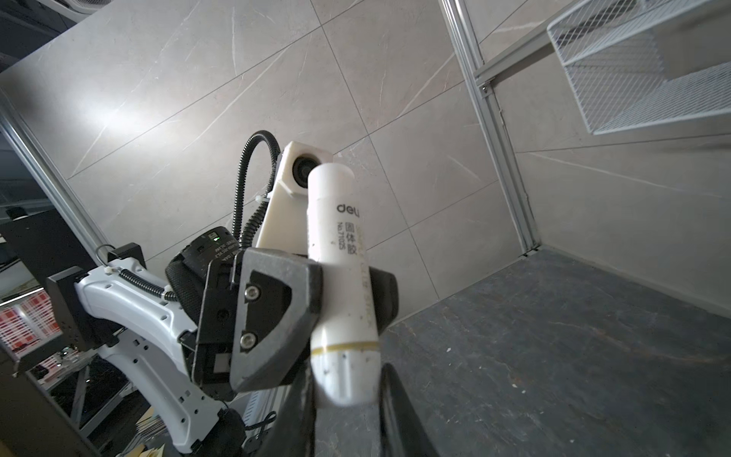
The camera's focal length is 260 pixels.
[request] What is the depth value of the white glue-stick tube seen at (340, 257), in centimeters? A rough figure will do.
[reply] 10 cm from the camera.
[request] What is the depth value of pixel (631, 287), in centimeters? A rough figure will do.
[reply] 44 cm from the camera.
[request] What is the depth value of pixel (591, 234), in centimeters? A rough figure will do.
[reply] 52 cm from the camera.
